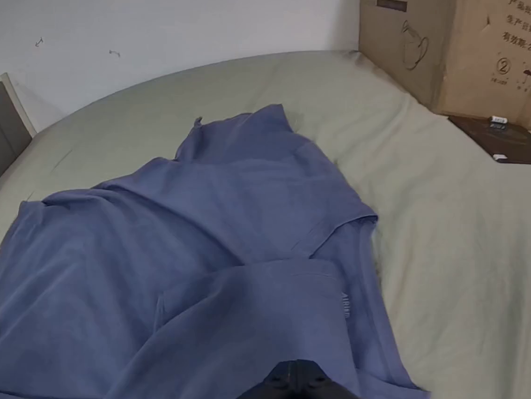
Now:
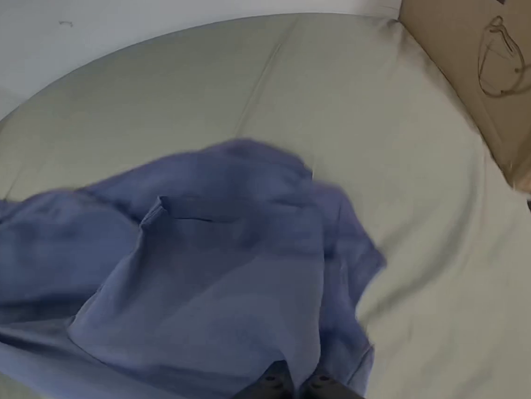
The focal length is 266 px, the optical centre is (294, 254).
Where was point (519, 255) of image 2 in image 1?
[440, 133]
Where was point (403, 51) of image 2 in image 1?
[359, 64]
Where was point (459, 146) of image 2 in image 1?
[393, 97]
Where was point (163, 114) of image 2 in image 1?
[205, 98]
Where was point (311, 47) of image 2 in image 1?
[297, 66]
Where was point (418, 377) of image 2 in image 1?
[377, 170]
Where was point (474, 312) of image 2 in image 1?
[409, 149]
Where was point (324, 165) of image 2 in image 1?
[307, 105]
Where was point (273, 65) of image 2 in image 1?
[273, 75]
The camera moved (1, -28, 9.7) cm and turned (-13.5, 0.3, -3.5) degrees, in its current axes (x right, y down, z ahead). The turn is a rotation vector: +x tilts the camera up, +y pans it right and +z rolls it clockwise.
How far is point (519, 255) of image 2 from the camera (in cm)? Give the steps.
Same point in image 1: (440, 133)
Lens distortion: too large to triangulate
Estimated depth ≈ 23.5 cm
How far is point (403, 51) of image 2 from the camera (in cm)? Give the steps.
Same point in image 1: (359, 64)
Lens distortion: too large to triangulate
Estimated depth ≈ 39.9 cm
